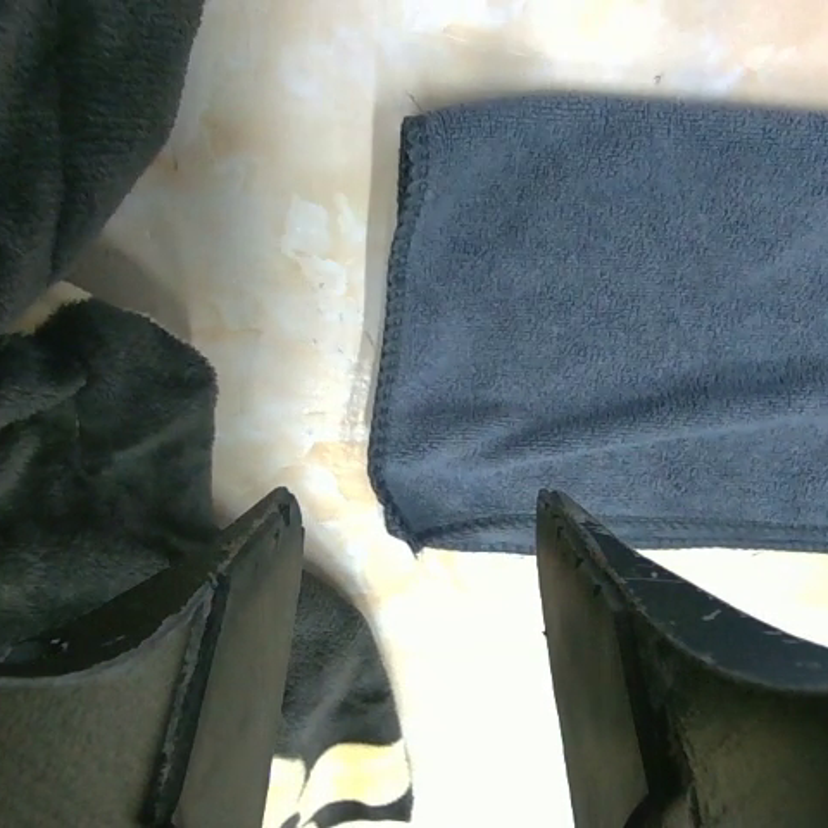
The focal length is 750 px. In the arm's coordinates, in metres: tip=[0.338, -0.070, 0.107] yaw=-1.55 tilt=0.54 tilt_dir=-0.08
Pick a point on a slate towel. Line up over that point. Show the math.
Slate towel: at (763, 319)
Spot straight below the gripper: (399, 378)
Error right in the picture: about 0.116 m
Error up in the picture: about 0.018 m
Picture right, in the arm's axes = (cos(yaw), sin(yaw)) = (cos(-1.55), sin(-1.55)) = (0.021, -1.000)
Picture up, in the arm's axes = (-sin(yaw), cos(yaw)) = (1.000, 0.021)
Move = error right * picture right + error up * picture up = 0.116 * (0.021, -1.000) + 0.018 * (1.000, 0.021) = (0.020, -0.116) m
New position = tip + move = (0.338, -0.070) + (0.020, -0.116) = (0.358, -0.186) m
Distance to move = sqrt(0.020^2 + (-0.116)^2) = 0.118 m
Lined up already (within 0.02 m)? 0.118 >= 0.02, so no
